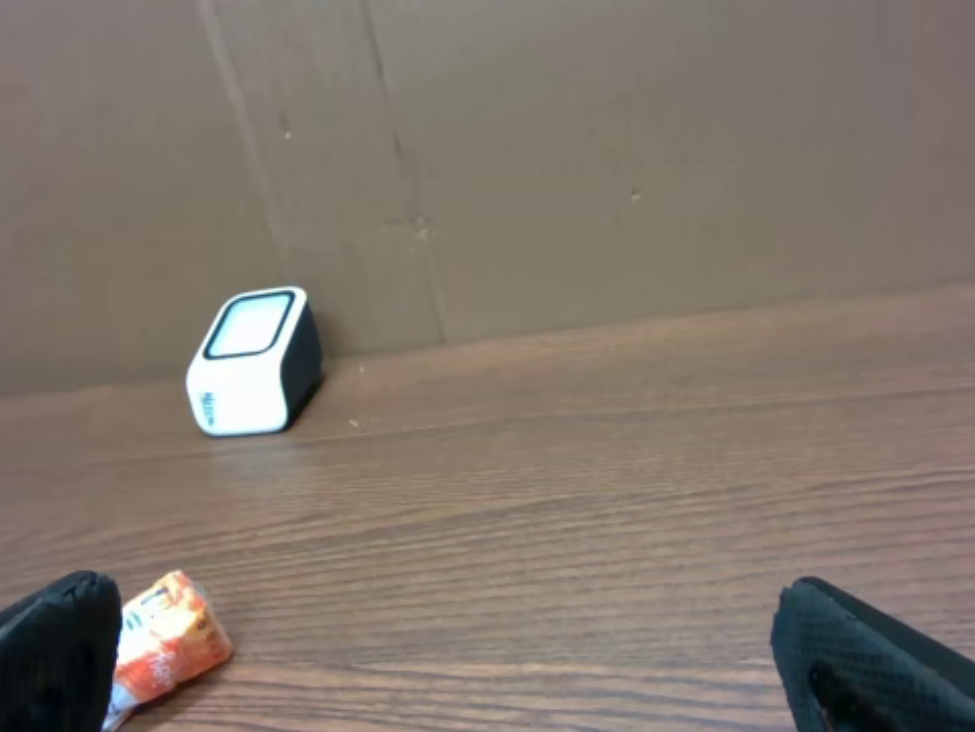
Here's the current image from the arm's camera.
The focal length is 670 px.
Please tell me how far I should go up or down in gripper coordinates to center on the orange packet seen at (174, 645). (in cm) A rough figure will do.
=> 18 cm down
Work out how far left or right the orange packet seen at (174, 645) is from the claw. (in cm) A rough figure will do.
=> 14 cm to the left
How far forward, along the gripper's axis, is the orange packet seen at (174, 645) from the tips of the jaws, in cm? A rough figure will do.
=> roughly 16 cm
